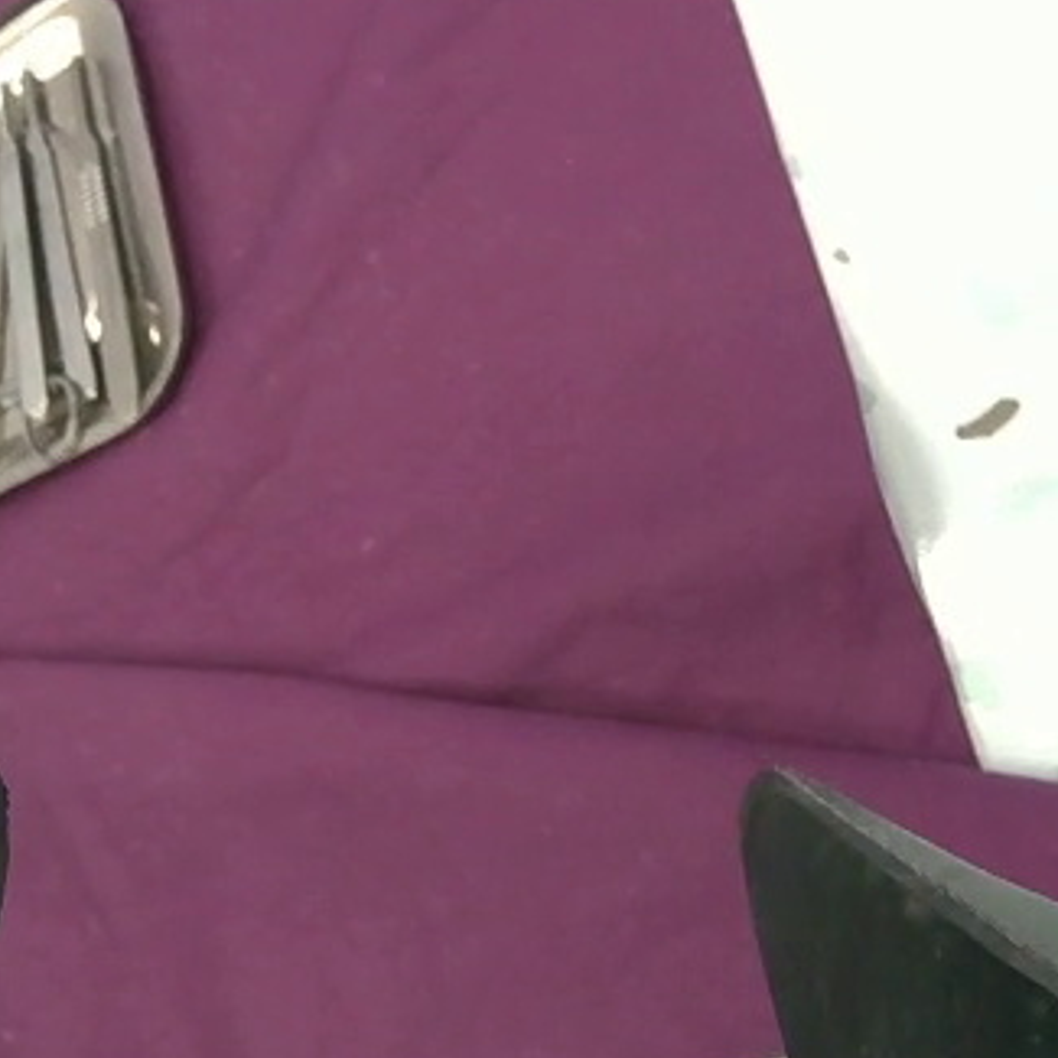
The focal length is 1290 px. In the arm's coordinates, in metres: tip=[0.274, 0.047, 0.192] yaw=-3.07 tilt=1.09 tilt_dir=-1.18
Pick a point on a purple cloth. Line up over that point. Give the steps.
Purple cloth: pixel (375, 685)
Going straight down, the gripper lands at: (771, 804)
Offset right in the image ≈ -0.108 m
Offset up in the image ≈ 0.034 m
Image right, in the arm's axes = (cos(yaw), sin(yaw)) = (cos(-3.07), sin(-3.07)) = (-0.997, -0.072)
Image up, in the arm's axes = (-sin(yaw), cos(yaw)) = (0.072, -0.997)
Move = offset right × image right + offset up × image up = -0.108 × (-0.997, -0.072) + 0.034 × (0.072, -0.997) = (0.110, -0.026) m
Target = tip + move = (0.274, 0.047) + (0.110, -0.026) = (0.384, 0.021) m
Distance to move = √(0.110² + (-0.026)²) = 0.113 m
Lined up before the move (within 0.02 m)? 0.113 ≥ 0.02, so no
